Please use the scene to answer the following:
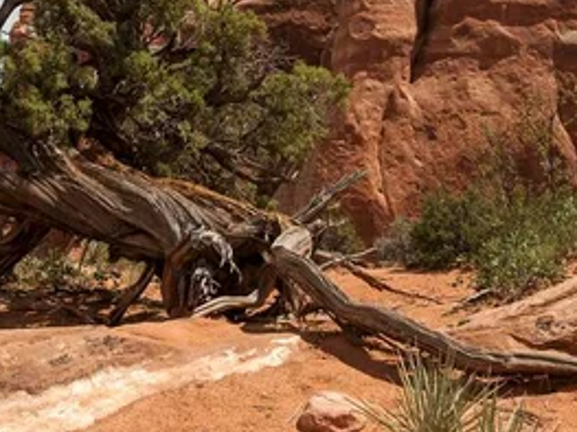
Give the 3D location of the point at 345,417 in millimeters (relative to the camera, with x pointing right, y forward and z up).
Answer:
(401, 6748, -1411)

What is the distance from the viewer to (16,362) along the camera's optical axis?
7.53 metres

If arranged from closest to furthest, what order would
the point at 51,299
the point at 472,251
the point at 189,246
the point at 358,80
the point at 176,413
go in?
the point at 176,413
the point at 189,246
the point at 51,299
the point at 472,251
the point at 358,80

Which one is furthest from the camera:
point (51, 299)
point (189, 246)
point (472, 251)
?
point (472, 251)

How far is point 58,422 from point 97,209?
437 centimetres

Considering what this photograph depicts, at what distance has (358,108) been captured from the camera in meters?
23.2

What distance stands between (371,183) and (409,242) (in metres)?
4.38

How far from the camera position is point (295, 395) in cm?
741

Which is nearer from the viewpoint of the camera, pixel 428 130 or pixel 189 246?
pixel 189 246

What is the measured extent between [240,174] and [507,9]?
521 inches

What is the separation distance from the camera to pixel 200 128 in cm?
1286

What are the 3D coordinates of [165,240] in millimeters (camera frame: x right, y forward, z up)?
(-1357, 10491, -261)

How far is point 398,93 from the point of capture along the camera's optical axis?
76.8ft

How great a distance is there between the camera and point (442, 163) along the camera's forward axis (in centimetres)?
2280

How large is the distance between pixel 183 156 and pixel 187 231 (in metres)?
2.58

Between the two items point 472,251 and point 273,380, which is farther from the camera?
point 472,251

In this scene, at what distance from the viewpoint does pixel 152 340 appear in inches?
318

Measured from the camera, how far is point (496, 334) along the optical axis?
8.04 metres

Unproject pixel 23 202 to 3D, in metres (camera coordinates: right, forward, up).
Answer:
(-3.16, 11.28, 0.16)

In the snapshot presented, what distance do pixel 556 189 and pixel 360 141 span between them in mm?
5018

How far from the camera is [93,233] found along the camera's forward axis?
11187 mm

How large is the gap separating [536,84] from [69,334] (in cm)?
1799

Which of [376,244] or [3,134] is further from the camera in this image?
[376,244]
